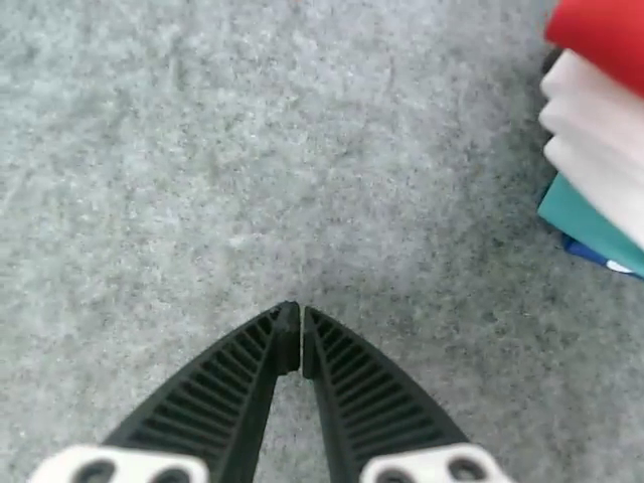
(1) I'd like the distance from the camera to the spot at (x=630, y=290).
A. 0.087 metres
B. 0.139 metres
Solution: B
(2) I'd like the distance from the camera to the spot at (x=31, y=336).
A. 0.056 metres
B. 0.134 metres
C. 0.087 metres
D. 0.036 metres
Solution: B
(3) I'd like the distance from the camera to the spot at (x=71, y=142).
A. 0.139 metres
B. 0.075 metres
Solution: A
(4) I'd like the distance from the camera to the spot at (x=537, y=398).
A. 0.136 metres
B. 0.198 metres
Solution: A
